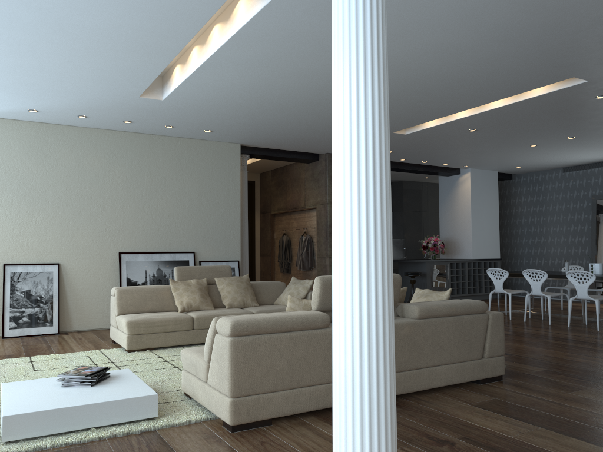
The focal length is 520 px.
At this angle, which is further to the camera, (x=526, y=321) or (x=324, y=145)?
(x=324, y=145)

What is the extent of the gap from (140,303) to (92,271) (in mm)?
1729

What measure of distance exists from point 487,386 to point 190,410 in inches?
94.3

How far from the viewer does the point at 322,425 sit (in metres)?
3.38

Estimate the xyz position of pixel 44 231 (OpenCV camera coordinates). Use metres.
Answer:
(-3.64, 0.07, 7.40)

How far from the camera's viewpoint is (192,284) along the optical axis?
265 inches

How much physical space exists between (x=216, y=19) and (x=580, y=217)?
383 inches

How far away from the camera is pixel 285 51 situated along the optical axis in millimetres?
4880

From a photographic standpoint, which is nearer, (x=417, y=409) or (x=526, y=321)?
(x=417, y=409)

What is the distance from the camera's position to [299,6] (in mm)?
3994

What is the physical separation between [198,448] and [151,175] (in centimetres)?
587

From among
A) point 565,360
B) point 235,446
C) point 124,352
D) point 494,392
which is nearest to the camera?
point 235,446

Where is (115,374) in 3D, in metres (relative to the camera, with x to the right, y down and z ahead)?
(-1.44, 1.15, 4.04)

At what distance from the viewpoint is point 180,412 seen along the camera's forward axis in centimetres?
362

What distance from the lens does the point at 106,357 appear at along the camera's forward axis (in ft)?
18.2

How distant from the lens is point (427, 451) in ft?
9.61

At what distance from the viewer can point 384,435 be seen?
1.41 metres

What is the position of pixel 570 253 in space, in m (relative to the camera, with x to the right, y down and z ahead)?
(6.01, 0.61, 11.65)

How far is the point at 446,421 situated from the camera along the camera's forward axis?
136 inches

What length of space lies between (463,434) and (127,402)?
6.98 feet

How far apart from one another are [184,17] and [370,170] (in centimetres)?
331

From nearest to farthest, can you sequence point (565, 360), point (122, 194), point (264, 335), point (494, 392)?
point (264, 335), point (494, 392), point (565, 360), point (122, 194)

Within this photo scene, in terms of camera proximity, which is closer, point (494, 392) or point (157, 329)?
point (494, 392)
